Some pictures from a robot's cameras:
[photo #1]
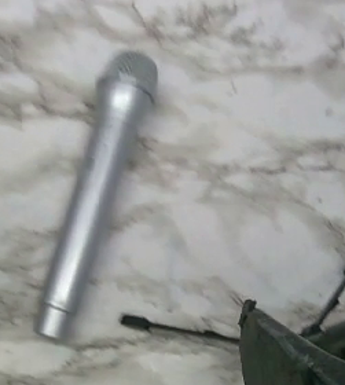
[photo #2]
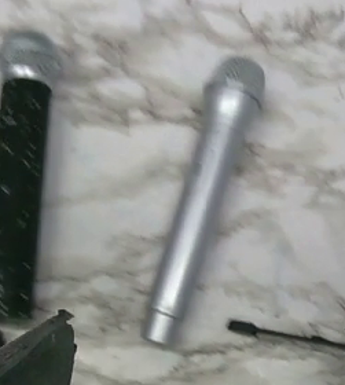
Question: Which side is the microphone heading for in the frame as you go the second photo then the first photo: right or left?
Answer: left

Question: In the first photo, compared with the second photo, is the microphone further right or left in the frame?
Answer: left

